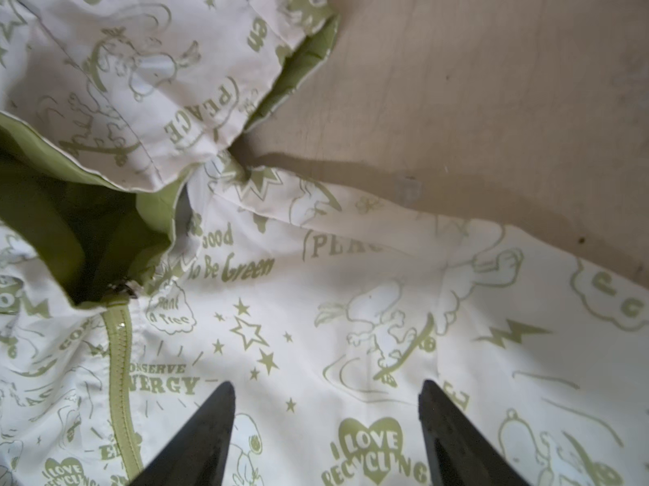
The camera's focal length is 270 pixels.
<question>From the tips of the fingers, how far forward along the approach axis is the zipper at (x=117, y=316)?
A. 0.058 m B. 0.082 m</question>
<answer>B. 0.082 m</answer>
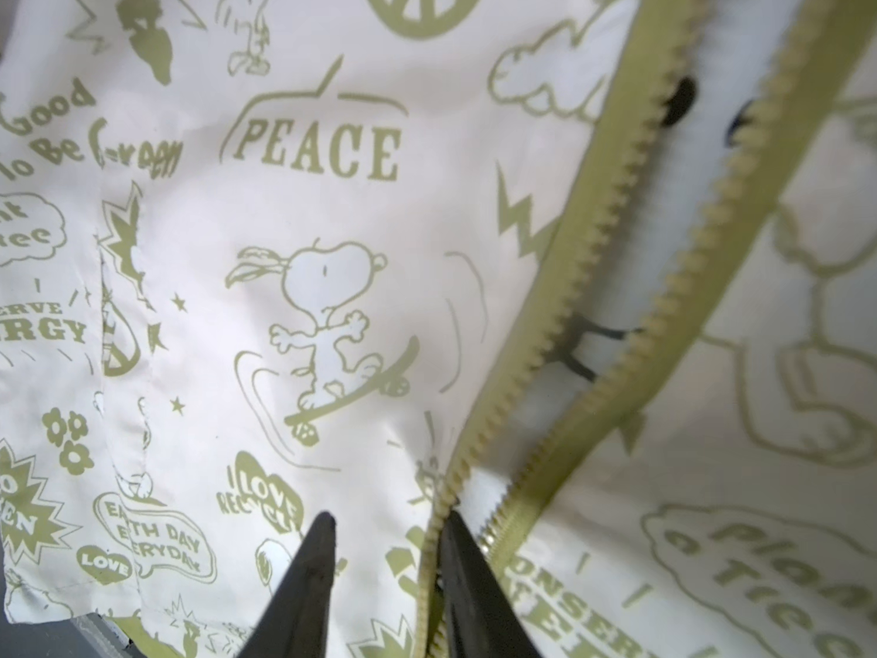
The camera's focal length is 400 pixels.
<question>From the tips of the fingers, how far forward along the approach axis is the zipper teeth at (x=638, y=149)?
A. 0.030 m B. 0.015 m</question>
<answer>B. 0.015 m</answer>
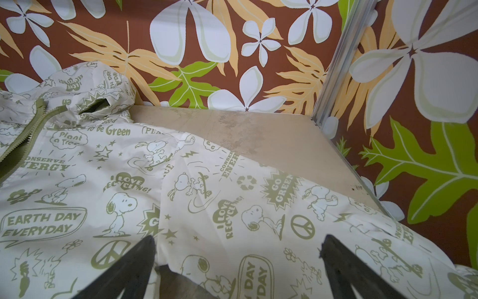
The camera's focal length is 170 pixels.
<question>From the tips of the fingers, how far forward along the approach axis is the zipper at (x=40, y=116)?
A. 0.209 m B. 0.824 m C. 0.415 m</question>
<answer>A. 0.209 m</answer>
